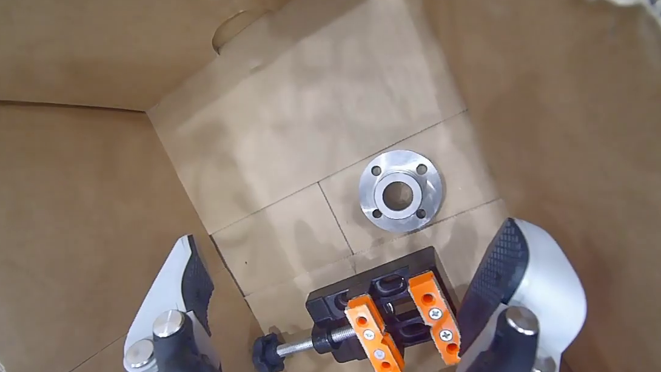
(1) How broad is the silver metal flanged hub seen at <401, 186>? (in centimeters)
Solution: A gripper closing on the silver metal flanged hub seen at <401, 186> needs an opening of about 6cm.
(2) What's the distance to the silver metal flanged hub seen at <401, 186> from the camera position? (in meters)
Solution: The silver metal flanged hub seen at <401, 186> is at a depth of 0.21m.
